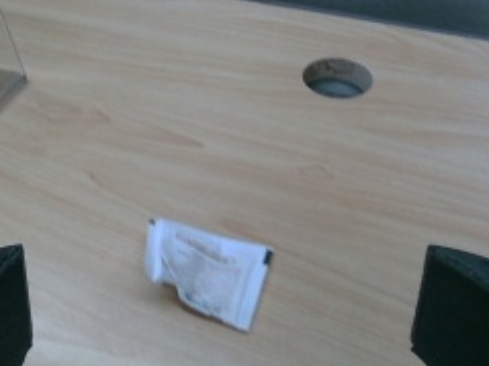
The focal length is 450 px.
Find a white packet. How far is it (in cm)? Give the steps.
Position in the image: (209, 264)
Edge pixels: (145, 258), (260, 290)
Size in pixels = sqrt((260 - 145)^2 + (290 - 258)^2) = 119 px
Physical size ≈ 6.0 cm
Distance = focal length * physical size / size in pixels = 450 * 6.0 / 119 = 22.7 cm
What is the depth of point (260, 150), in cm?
28.6
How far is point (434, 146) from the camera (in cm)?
27.8
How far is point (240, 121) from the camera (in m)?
0.302
